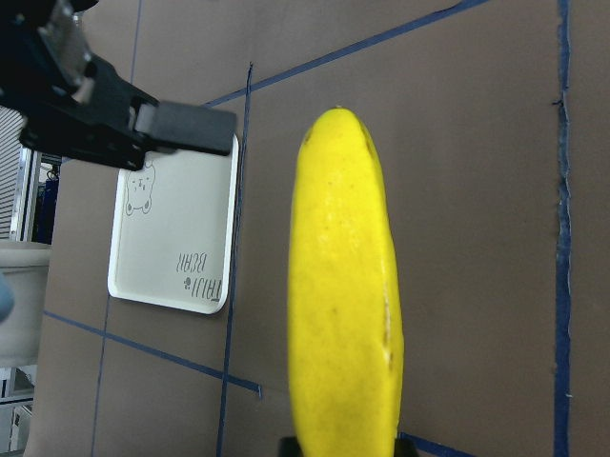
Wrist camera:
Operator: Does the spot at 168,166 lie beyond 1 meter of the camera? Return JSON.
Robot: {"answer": false}
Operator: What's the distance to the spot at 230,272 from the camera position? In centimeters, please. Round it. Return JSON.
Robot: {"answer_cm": 61}
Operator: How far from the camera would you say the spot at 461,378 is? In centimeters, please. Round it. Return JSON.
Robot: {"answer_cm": 37}
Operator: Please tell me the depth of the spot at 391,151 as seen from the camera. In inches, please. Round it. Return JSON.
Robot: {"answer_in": 18}
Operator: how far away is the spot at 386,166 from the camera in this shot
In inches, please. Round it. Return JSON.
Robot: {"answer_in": 18}
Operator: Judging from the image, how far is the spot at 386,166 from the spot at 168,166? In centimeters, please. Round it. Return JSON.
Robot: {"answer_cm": 45}
